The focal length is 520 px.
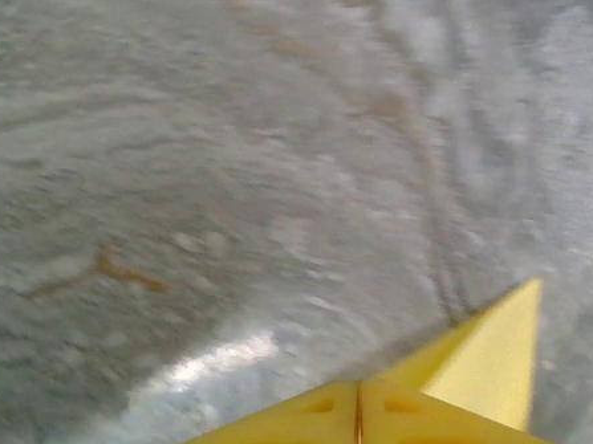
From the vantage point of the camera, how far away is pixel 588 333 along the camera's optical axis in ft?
0.66

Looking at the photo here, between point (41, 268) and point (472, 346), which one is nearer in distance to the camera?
point (41, 268)

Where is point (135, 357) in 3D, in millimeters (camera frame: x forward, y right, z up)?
(94, -28, -24)

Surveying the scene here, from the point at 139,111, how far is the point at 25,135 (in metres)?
0.02

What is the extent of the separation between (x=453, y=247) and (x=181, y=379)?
7.6cm

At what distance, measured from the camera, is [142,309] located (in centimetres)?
9.2

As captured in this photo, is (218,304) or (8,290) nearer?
(8,290)

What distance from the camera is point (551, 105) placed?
0.470ft

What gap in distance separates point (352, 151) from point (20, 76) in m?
0.06

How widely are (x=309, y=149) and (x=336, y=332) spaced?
44 millimetres

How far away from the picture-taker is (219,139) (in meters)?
0.09

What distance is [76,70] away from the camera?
3.02 inches

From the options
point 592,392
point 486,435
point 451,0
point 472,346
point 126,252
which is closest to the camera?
point 486,435

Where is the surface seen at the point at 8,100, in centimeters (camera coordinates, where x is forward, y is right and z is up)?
(7.3, -3.9, 1.6)

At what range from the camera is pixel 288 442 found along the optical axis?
72mm

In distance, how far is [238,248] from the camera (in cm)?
9.9

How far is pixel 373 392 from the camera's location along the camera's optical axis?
3.23 inches

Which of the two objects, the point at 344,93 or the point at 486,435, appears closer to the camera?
the point at 486,435

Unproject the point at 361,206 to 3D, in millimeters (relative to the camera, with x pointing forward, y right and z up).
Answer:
(114, 14, 4)

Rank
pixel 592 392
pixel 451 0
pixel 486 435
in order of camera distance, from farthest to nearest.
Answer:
pixel 592 392, pixel 451 0, pixel 486 435

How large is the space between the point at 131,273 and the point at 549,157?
12.3 centimetres

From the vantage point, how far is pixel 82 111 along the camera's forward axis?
0.258 feet

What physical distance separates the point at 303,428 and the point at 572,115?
0.427 ft
